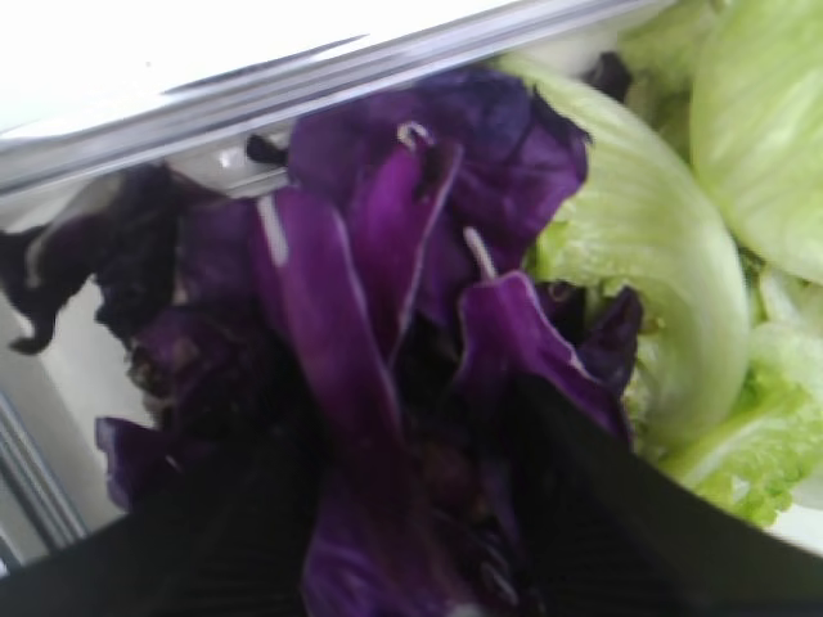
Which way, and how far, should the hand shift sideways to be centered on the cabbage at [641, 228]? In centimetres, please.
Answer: Right by 4.1 centimetres
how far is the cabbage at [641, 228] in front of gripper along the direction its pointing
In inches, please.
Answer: About 0.3 inches
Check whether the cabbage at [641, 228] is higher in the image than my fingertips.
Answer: Yes
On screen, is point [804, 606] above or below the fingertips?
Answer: Below
